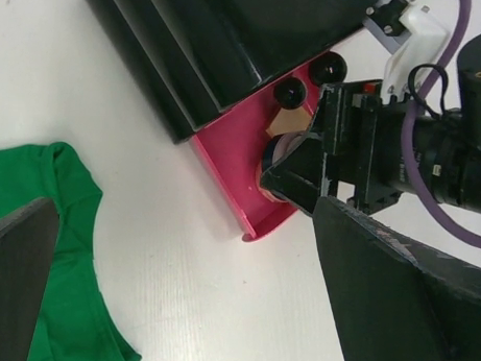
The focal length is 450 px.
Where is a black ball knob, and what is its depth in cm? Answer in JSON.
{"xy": [329, 65], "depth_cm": 35.2}
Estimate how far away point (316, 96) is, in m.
0.489
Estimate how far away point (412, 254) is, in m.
0.094
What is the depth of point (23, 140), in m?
0.418
